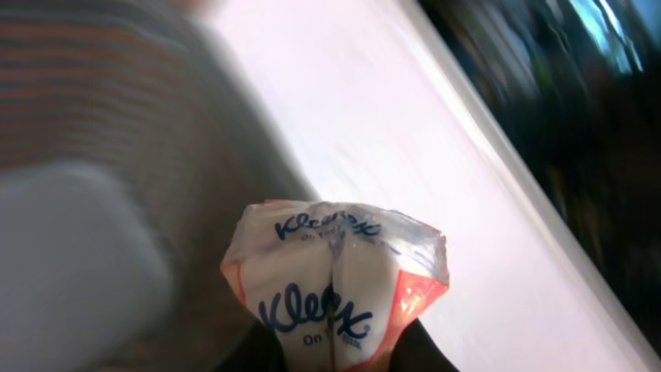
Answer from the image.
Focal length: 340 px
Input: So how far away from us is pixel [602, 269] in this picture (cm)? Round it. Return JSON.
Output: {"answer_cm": 50}
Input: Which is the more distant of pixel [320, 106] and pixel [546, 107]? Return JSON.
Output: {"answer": "pixel [320, 106]"}
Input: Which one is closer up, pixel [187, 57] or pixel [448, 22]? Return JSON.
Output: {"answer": "pixel [187, 57]"}
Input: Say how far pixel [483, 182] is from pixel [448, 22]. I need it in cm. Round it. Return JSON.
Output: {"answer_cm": 23}
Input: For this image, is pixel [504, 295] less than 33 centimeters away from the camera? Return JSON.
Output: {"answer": false}
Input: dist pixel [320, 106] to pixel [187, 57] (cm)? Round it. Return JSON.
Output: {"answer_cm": 22}
